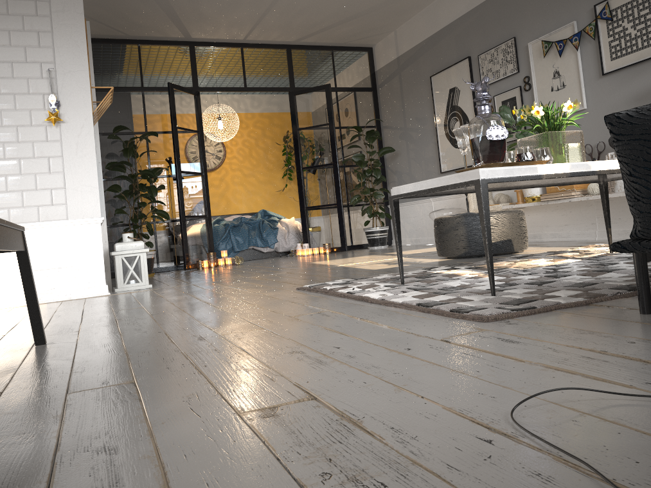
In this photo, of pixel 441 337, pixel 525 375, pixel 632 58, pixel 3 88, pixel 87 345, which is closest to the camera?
pixel 525 375

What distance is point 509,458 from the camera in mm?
789

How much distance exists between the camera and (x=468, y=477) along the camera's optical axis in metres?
0.75

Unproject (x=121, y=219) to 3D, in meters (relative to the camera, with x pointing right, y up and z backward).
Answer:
(-2.54, 0.30, -7.06)

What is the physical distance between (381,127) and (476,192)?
21.0 feet

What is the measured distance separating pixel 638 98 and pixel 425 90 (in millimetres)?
3128

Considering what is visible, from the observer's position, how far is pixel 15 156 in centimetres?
413

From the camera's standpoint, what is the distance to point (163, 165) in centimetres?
725

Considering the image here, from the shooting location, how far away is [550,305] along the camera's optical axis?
1.86m

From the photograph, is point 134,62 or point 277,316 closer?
point 277,316

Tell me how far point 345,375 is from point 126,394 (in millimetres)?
510

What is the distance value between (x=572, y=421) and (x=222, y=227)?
24.4 ft

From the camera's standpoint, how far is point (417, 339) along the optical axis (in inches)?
64.0

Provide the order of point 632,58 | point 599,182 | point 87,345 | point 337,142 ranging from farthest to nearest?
1. point 337,142
2. point 632,58
3. point 599,182
4. point 87,345

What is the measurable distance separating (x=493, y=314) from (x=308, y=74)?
6.82m

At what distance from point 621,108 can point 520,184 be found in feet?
8.21

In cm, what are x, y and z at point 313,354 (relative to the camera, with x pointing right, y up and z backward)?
(-3, -30, -157)

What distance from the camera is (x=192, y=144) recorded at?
23.6ft

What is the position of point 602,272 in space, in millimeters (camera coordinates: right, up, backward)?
(1235, -126, -2548)

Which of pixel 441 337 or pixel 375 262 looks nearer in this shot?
pixel 441 337

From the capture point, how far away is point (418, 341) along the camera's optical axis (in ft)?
5.27

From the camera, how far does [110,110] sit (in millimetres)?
7014

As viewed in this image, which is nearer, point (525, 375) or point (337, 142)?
point (525, 375)
